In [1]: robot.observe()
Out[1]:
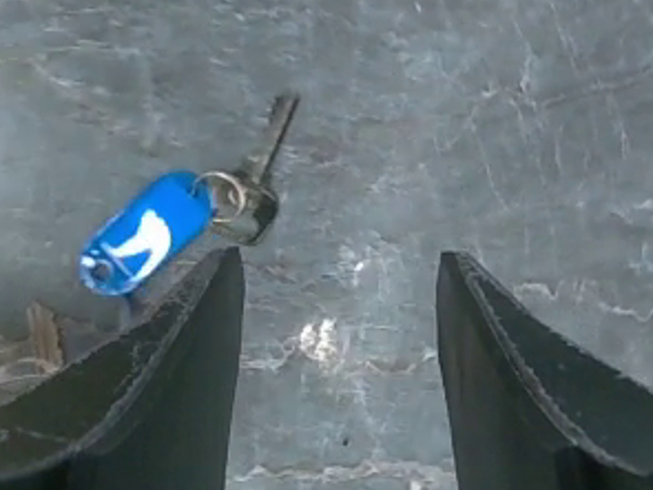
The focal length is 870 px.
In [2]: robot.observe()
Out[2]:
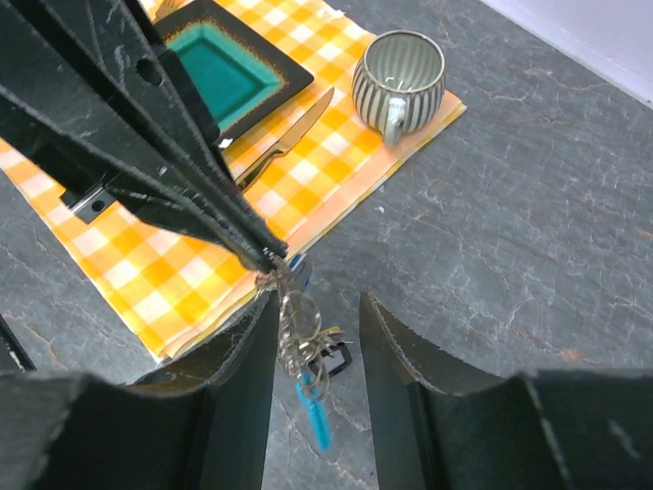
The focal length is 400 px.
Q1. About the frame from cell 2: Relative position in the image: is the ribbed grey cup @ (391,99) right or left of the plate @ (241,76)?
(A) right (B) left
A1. A

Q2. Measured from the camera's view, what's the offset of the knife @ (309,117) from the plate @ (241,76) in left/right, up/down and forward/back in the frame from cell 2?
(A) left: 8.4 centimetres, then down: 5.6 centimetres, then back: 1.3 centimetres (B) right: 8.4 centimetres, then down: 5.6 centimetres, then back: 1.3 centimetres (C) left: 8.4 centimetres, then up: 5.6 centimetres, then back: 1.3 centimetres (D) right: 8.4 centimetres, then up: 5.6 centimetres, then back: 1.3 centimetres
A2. B

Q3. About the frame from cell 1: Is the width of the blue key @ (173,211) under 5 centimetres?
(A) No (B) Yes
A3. B

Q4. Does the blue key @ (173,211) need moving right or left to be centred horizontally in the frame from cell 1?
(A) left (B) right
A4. B

